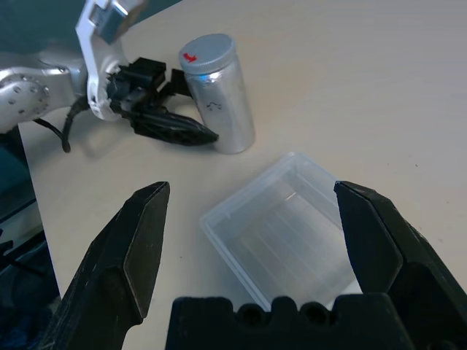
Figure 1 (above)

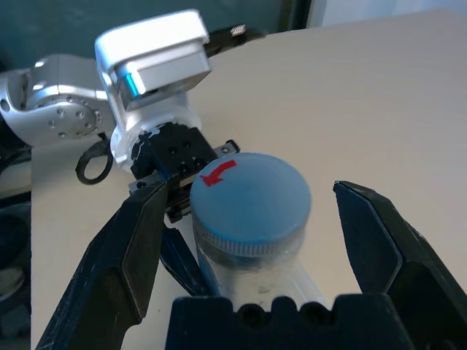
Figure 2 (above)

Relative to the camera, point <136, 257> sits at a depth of 3.3 in.
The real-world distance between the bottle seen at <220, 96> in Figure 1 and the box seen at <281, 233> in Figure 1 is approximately 5.2 in.
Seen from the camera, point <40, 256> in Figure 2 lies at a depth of 11.4 in.
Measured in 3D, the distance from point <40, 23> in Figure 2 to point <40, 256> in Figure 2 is 44.9 in.
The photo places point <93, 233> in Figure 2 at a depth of 12.4 in.
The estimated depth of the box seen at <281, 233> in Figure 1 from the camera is 9.5 in.
